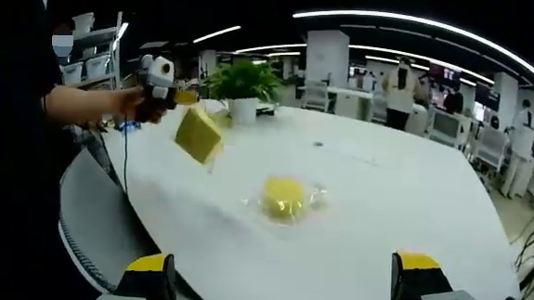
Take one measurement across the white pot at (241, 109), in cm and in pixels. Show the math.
True size ≈ 12.2 cm
Opposite edges: (230, 112), (255, 110)
Size in pixels = sqrt((255 - 230)^2 + (112 - 110)^2) = 25 px
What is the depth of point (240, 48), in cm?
507.3
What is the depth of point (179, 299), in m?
0.192
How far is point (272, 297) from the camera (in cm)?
21.4
